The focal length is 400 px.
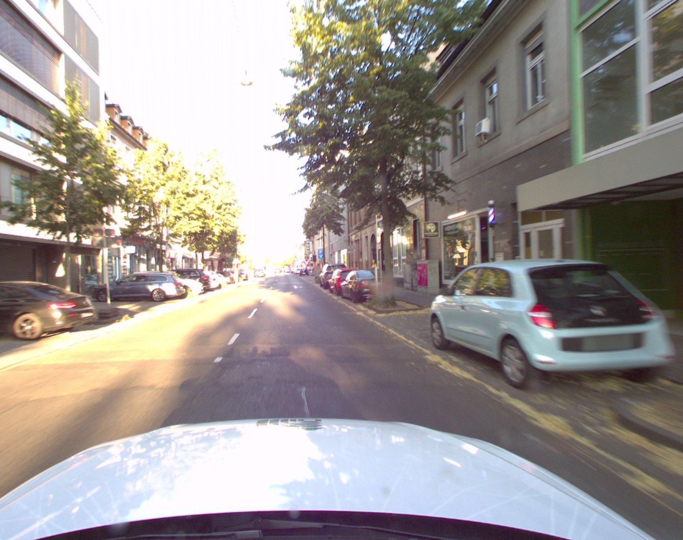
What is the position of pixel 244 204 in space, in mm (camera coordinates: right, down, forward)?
(-8152, -5277, 32087)

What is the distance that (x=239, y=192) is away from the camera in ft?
113

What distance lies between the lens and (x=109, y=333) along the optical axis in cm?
1023

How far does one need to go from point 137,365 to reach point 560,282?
6684 mm

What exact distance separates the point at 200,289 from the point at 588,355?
22.6m

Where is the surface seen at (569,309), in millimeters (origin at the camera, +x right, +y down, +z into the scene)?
(2550, 446, 5064)

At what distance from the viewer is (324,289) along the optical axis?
28.6 m

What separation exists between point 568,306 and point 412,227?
17447 millimetres

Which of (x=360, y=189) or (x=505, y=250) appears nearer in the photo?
(x=505, y=250)

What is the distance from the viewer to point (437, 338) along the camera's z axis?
25.6 feet

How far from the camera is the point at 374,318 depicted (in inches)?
488

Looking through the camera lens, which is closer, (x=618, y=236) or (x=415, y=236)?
(x=618, y=236)

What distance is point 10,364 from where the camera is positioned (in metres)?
6.42

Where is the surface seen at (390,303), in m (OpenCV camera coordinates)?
(1.60, 1.16, 14.49)

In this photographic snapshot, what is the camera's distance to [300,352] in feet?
23.8

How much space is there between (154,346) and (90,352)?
3.97 feet

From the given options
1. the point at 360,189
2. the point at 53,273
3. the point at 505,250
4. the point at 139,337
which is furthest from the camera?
the point at 53,273

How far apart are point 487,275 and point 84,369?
6.39 metres

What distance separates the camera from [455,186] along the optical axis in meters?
16.9

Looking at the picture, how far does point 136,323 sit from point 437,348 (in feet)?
31.3

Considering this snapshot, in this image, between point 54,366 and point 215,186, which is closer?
point 54,366

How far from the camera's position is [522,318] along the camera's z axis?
5.11m

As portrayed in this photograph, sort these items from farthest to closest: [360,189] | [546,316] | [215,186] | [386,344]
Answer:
1. [215,186]
2. [360,189]
3. [386,344]
4. [546,316]
